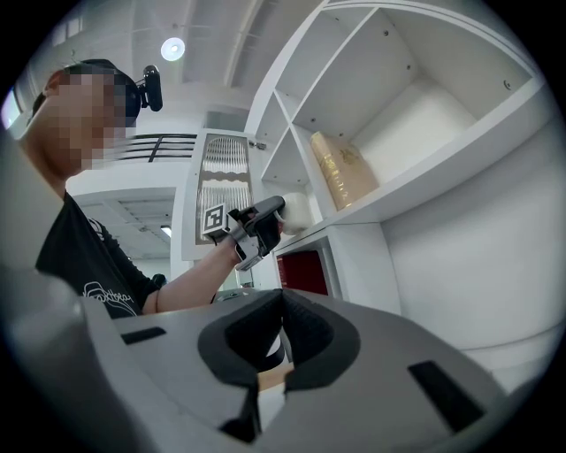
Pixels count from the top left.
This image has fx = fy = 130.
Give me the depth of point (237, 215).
27.8 centimetres.
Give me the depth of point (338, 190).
25.3 centimetres.
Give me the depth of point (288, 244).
37.3 centimetres.
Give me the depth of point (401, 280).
27.8 centimetres.
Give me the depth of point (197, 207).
40.8 centimetres.
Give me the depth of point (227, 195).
47.4 centimetres.
